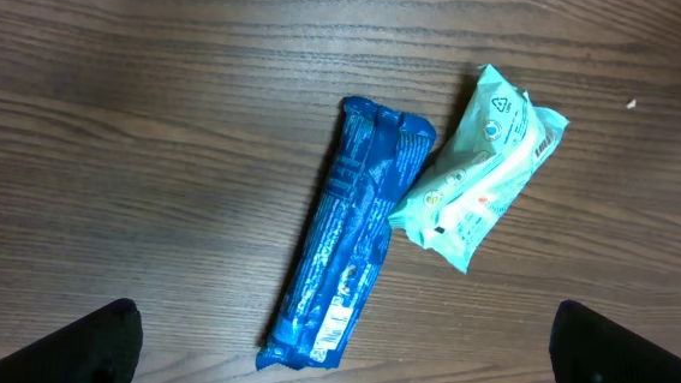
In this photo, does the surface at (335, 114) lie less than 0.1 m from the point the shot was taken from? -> No.
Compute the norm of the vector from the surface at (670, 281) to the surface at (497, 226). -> Around 0.211 m, point to point.
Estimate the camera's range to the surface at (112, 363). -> Estimated at 0.085 m.
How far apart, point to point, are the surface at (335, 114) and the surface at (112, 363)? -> Looks like 0.188 m.
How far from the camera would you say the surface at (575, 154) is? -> It's about 0.296 m away.
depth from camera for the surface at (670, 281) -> Depth: 0.367 m.
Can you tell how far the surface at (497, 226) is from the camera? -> Maybe 0.301 m.
